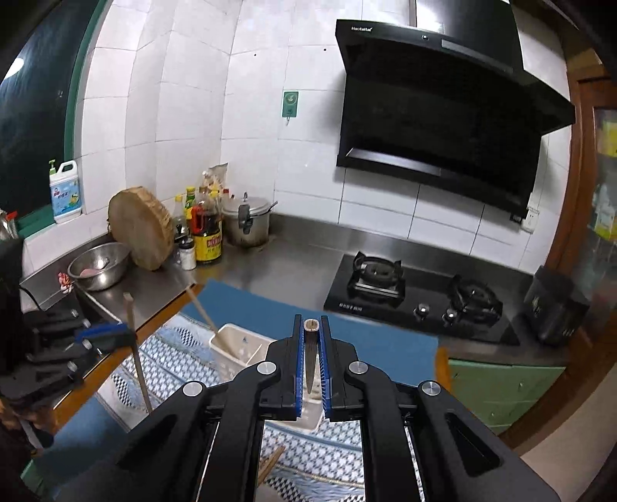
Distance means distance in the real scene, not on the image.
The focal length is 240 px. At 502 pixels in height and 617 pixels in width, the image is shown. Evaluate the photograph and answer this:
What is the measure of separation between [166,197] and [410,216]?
3.426 ft

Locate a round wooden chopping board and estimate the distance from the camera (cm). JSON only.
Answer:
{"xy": [141, 228], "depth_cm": 68.8}

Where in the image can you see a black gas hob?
(420,301)

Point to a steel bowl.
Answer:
[98, 265]

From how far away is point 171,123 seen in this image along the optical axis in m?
0.716

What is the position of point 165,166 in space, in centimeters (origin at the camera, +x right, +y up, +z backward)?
(-56.9, 38.6, -77.2)

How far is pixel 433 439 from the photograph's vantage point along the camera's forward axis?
46mm

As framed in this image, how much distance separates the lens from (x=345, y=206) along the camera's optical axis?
1.036 metres

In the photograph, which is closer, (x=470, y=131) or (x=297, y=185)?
(x=470, y=131)

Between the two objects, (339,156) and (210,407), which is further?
(339,156)

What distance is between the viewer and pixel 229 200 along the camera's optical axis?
3.431 ft

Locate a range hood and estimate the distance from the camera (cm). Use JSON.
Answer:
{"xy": [443, 115], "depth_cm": 66.9}

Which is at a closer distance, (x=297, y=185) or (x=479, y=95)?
(x=479, y=95)

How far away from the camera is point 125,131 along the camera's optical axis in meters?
0.697

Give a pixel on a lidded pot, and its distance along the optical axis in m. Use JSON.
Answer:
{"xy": [246, 222], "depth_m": 0.854}

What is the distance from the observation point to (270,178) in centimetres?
107.8

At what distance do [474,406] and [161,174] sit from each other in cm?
153.8

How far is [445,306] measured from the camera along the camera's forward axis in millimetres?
757

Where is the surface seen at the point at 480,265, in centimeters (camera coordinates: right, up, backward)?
(81.7, -1.1, -90.5)

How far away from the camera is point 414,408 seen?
64 mm

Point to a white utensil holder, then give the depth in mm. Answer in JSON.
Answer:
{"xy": [239, 347], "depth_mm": 381}

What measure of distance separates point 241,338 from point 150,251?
0.591 metres

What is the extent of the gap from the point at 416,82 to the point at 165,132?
976 mm
